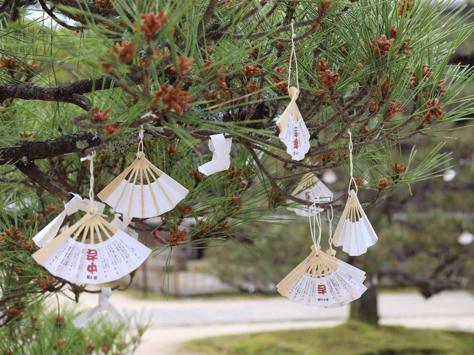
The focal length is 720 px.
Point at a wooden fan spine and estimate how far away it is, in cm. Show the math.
Position in the image: (59, 240)
Endpoints: (34, 259), (90, 214)
Size in pixels = √((90 − 34)² + (259 − 214)²) = 72 px
Actual size ≈ 8.7 cm
Depth = focal length × actual size / size in pixels = 720 × 8.7 / 72 = 87.0 cm
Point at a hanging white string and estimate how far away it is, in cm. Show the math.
Position in the image: (291, 57)
Endpoints: (292, 22), (298, 90)
Size in pixels = √((298 − 292)² + (90 − 22)²) = 68 px
Actual size ≈ 8.9 cm
Depth = focal length × actual size / size in pixels = 720 × 8.9 / 68 = 94.2 cm
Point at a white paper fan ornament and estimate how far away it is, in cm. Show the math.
Position in the image: (293, 117)
Endpoints: (291, 23), (295, 160)
Size in pixels = √((295 − 291)² + (160 − 23)²) = 137 px
Actual size ≈ 17.5 cm
Depth = focal length × actual size / size in pixels = 720 × 17.5 / 137 = 92.0 cm
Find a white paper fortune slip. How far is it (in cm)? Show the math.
Position in the image: (92, 253)
Endpoints: (32, 255), (150, 249)
Size in pixels = √((150 − 32)² + (255 − 249)²) = 118 px
Actual size ≈ 14.5 cm
Depth = focal length × actual size / size in pixels = 720 × 14.5 / 118 = 88.5 cm
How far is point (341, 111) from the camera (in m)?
0.976
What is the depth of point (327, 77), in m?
0.961
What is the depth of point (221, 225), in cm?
117.0
